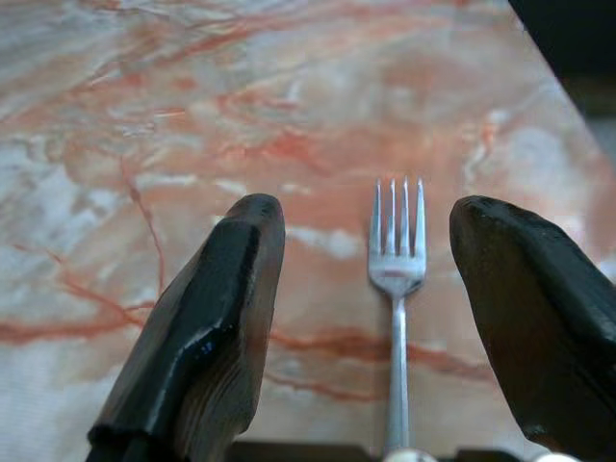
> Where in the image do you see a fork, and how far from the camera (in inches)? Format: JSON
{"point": [397, 288], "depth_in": 5.6}
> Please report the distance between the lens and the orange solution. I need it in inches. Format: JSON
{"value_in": null}
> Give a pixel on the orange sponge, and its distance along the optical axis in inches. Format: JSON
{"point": null, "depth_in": null}
